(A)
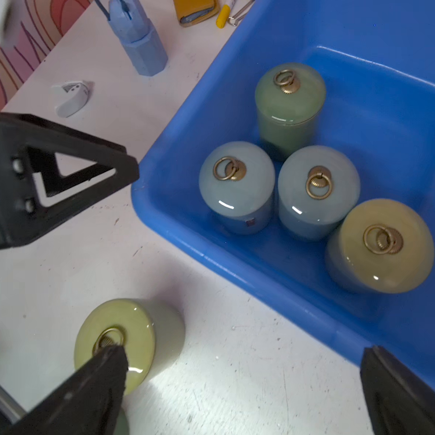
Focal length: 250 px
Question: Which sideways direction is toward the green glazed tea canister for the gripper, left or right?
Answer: right

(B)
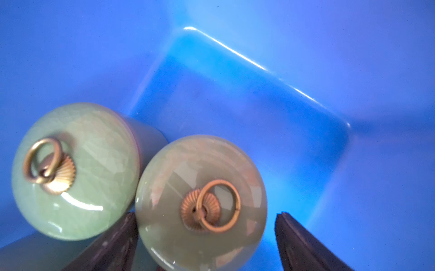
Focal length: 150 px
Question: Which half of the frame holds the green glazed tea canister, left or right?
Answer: left

